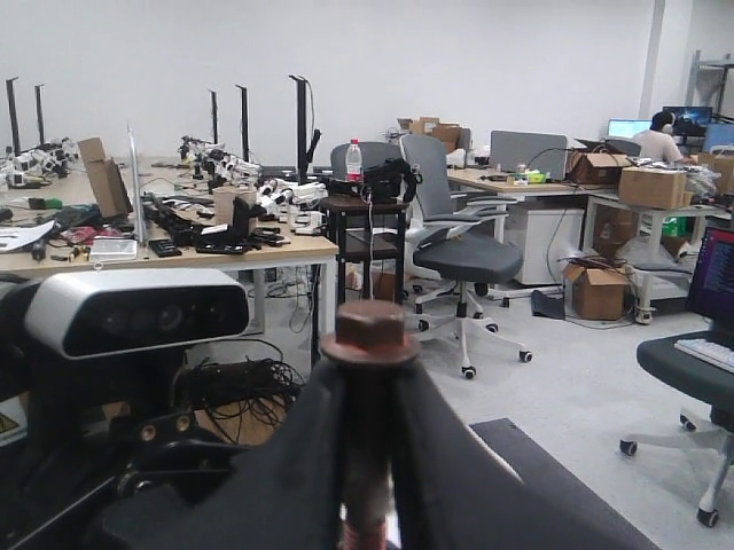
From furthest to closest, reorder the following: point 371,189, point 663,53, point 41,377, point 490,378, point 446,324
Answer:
point 663,53, point 446,324, point 490,378, point 371,189, point 41,377

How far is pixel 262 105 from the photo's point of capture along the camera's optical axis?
4110 millimetres

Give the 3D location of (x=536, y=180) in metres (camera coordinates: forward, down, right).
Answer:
(3.480, -0.422, 1.044)

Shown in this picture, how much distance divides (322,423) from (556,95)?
520.3 centimetres

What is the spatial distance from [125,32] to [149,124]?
23.40 inches

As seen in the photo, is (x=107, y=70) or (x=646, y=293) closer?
(x=646, y=293)

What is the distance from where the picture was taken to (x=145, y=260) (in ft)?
5.371

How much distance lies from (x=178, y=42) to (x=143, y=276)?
4.066m

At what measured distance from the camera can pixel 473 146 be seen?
4380 mm

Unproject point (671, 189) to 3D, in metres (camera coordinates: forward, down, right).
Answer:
(2.915, -0.304, 1.566)

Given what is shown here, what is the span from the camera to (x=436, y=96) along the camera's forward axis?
4.506 metres

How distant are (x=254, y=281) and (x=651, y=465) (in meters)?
2.077

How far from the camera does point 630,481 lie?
180.1cm

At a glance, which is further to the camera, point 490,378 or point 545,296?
point 545,296

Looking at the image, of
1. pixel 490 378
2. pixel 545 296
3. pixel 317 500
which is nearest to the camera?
pixel 317 500

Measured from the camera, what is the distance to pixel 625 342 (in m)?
2.877

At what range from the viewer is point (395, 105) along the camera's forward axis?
14.521 feet

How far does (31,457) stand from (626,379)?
8.697ft

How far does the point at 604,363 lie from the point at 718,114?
376.2 centimetres

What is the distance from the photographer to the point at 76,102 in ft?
12.186

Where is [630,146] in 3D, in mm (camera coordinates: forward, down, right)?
(3651, -662, 1696)

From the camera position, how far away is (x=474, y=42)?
449.0cm

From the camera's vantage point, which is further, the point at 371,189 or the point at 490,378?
the point at 490,378
